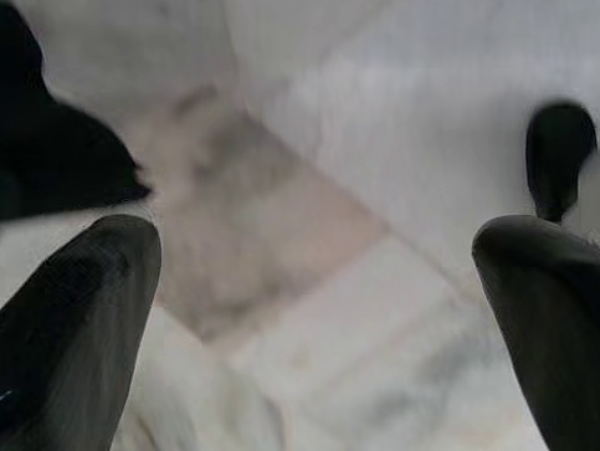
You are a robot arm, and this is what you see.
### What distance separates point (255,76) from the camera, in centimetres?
It's roughly 59.4 centimetres from the lens.

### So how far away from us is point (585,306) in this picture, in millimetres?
It's roughly 68 millimetres from the lens.

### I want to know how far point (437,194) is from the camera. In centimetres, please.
58.5 centimetres.

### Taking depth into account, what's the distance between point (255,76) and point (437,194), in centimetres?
Straight line: 25.5 centimetres.

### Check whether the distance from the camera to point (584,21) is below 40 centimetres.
no

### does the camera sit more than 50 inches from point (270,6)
no

